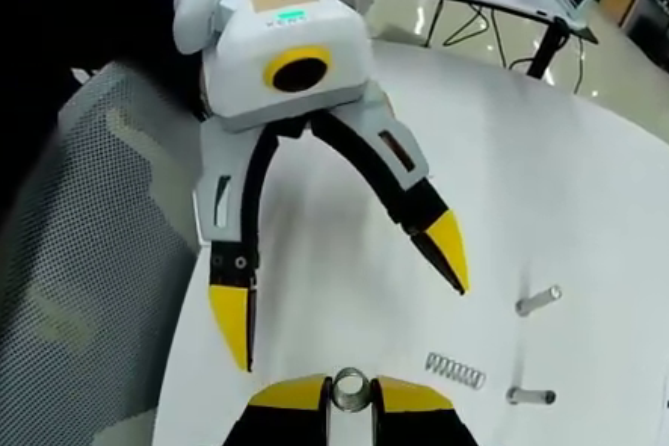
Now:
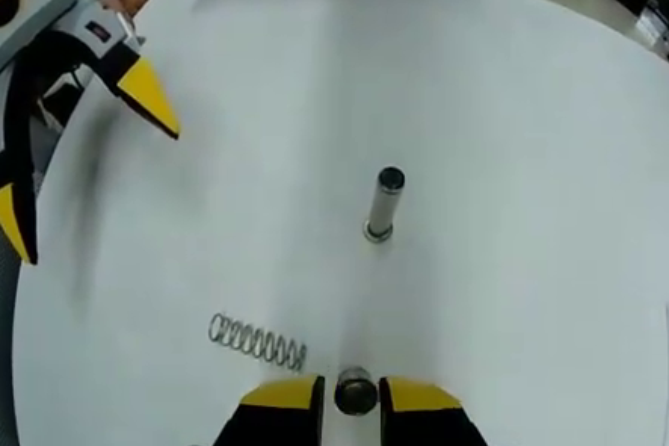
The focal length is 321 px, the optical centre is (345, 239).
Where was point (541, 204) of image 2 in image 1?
[603, 301]
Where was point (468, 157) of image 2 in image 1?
[570, 266]
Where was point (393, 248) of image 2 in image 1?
[528, 321]
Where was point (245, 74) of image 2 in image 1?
[434, 168]
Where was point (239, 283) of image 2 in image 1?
[442, 332]
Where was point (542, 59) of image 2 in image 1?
[618, 186]
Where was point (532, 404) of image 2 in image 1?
[582, 420]
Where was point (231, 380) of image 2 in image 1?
hidden
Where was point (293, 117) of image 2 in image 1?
[474, 218]
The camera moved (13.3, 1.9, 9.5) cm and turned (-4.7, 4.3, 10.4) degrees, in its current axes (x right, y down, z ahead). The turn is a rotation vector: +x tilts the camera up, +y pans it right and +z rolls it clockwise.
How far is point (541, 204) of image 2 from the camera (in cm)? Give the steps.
In image 1: (603, 301)
Lens distortion: too large to triangulate
Depth by eye ≈ 19.1 cm
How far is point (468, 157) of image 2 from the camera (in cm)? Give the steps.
In image 1: (570, 266)
Lens distortion: too large to triangulate
Depth by eye ≈ 20.1 cm
